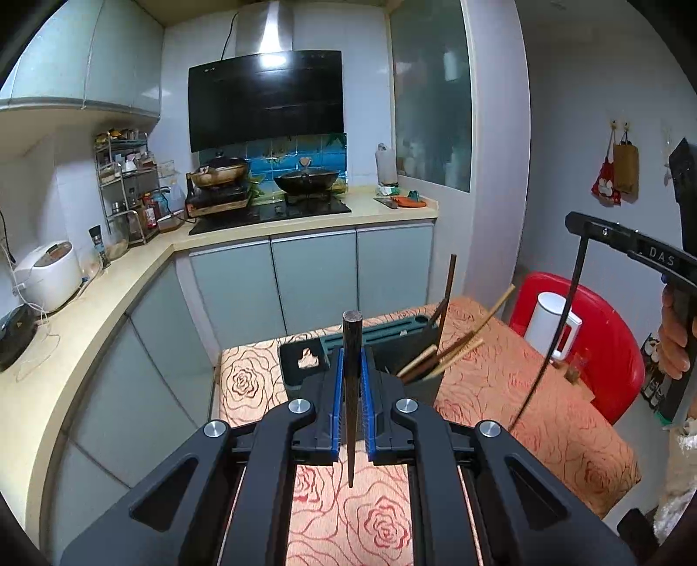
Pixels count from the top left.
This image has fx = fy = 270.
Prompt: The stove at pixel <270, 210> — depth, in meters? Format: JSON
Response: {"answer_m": 1.238}

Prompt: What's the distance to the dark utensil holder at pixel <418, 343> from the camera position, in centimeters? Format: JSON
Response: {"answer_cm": 34.9}

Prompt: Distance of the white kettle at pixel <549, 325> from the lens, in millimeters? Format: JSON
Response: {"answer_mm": 674}

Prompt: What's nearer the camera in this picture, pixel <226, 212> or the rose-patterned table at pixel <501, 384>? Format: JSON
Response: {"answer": "rose-patterned table at pixel <501, 384>"}

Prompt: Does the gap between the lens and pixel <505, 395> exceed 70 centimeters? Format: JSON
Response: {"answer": false}

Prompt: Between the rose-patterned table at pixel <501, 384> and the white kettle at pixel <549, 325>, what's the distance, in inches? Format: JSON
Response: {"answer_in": 17.0}

